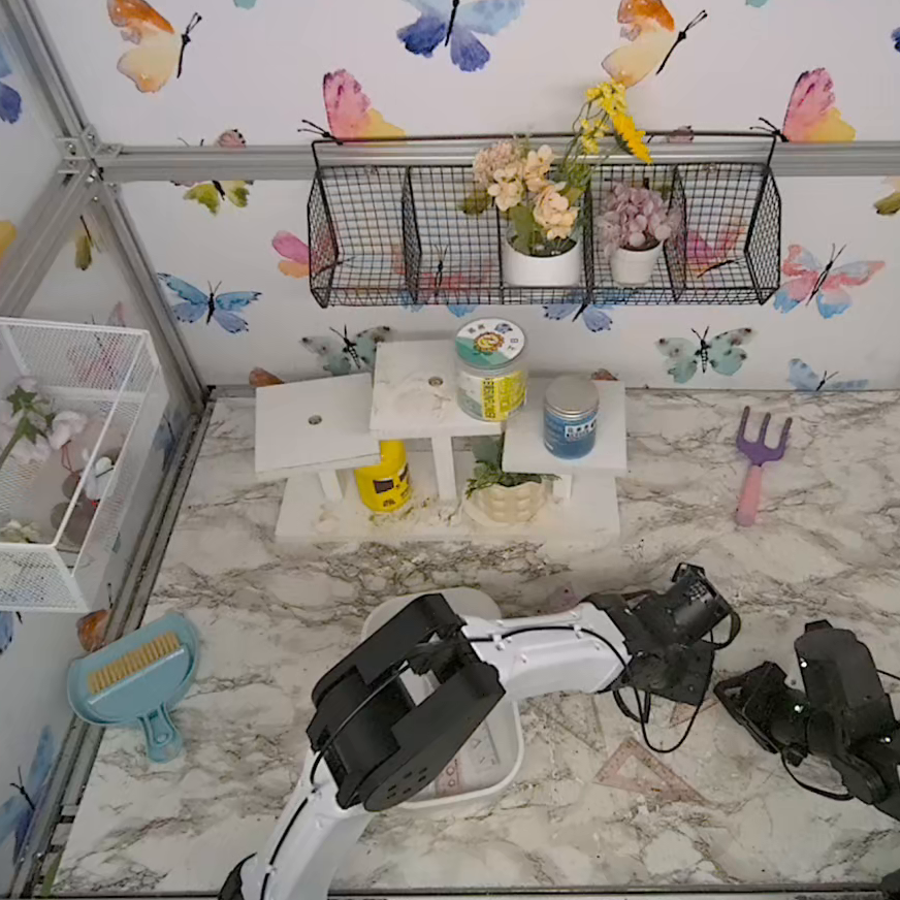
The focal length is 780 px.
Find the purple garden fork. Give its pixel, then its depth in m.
(760, 451), 1.164 m
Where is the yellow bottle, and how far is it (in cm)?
(385, 485), 102.5 cm
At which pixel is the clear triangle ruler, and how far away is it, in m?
(580, 712), 0.908 m
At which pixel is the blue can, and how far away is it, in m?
(571, 402), 0.898 m
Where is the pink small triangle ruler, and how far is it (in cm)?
(674, 785), 85.6 cm
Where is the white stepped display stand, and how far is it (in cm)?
(386, 449), 97.9 cm
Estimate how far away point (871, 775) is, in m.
0.653
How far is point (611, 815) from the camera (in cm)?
83.6
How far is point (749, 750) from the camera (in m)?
0.882
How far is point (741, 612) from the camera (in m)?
0.992
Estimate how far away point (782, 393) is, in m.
1.241
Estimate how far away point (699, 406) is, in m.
1.223
